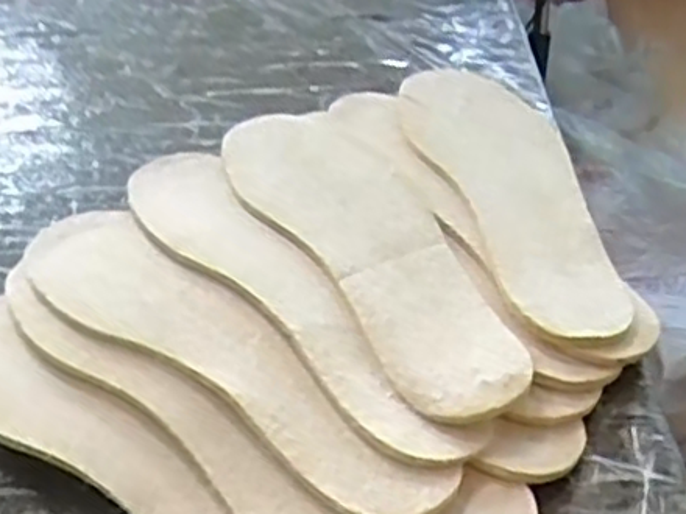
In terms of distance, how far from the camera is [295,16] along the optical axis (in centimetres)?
73.7

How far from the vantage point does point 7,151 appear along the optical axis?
0.623 m

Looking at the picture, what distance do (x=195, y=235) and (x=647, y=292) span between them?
107.1 cm

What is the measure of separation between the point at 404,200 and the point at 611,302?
129mm

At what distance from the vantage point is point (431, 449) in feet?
1.288

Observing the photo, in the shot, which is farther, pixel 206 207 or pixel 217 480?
pixel 206 207

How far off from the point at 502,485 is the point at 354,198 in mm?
189

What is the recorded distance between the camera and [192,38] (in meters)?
0.721

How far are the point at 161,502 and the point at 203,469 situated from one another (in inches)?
0.84

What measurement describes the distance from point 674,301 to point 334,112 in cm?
91.4

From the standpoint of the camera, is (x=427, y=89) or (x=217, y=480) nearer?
(x=217, y=480)

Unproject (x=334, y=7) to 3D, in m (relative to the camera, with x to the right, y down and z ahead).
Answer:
(-0.007, -0.201, 0.747)

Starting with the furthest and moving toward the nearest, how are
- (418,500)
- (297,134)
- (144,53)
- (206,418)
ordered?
(144,53) > (297,134) > (206,418) > (418,500)

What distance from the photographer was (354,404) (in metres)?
0.407

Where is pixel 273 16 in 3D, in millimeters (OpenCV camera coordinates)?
(-55, -190, 735)

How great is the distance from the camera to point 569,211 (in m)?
0.531

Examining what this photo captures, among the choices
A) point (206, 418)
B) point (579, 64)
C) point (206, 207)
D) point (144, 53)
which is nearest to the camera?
point (206, 418)

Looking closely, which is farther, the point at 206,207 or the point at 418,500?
the point at 206,207

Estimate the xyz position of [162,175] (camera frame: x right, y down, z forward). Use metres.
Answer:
(-0.106, -0.048, 0.550)

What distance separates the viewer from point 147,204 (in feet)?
1.705

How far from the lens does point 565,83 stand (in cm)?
179.0

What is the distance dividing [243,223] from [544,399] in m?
0.185

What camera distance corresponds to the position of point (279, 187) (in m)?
0.528
